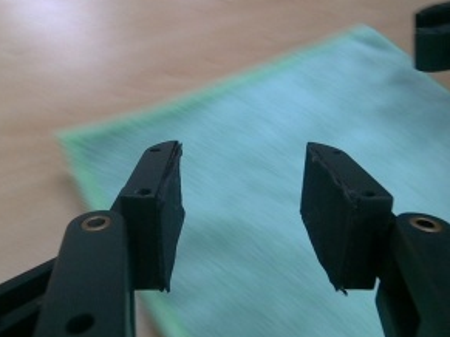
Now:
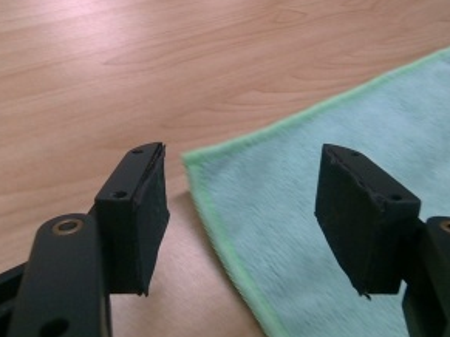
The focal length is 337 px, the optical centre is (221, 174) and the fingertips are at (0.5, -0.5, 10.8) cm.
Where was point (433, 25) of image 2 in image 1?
[354, 10]
